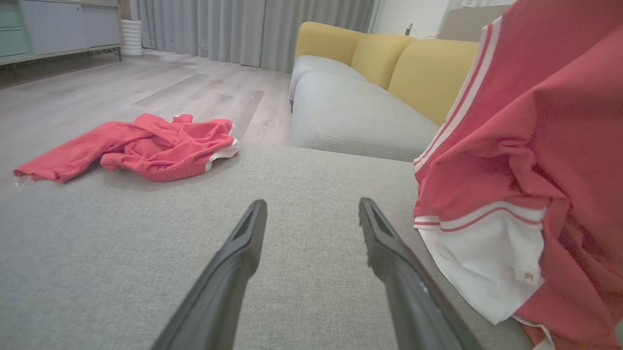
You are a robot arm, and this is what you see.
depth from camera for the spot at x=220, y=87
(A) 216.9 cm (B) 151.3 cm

(A)

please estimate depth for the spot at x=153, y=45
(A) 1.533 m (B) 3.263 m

(B)

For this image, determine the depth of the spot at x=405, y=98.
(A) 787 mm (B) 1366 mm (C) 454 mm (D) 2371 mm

(B)

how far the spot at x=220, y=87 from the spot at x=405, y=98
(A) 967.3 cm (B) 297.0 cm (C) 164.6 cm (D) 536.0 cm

(C)

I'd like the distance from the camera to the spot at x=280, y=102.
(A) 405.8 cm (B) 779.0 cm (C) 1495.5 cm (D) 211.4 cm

(D)

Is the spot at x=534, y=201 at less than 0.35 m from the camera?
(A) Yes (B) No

(A)

